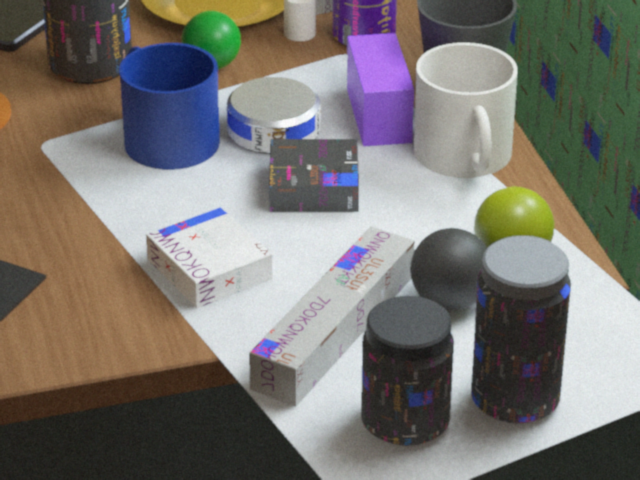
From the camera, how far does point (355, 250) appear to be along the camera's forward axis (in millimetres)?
1628

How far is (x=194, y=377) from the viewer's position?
1580 millimetres

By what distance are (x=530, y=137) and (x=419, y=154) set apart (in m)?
0.967

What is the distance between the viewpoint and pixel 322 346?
5.044ft

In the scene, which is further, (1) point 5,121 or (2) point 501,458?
(1) point 5,121

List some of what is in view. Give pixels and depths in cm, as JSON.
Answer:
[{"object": "mug", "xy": [461, 118], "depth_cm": 174.6}]

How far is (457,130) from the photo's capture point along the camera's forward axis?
1754mm

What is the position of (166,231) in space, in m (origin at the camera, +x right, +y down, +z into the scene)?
(-0.127, -0.007, 1.669)

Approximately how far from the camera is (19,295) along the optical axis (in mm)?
1636

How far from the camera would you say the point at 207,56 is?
5.903 ft

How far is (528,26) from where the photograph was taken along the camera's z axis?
268.1cm

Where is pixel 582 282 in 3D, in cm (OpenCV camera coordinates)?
(21.6, 3.5, 165.8)

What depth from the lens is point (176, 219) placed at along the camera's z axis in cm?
172.9

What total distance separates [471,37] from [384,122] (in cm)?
11.0

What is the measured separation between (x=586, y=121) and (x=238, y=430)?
1.915 feet

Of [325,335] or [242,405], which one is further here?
[242,405]

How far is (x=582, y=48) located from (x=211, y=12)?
733 millimetres

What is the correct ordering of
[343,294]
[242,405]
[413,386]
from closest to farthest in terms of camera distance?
1. [413,386]
2. [343,294]
3. [242,405]
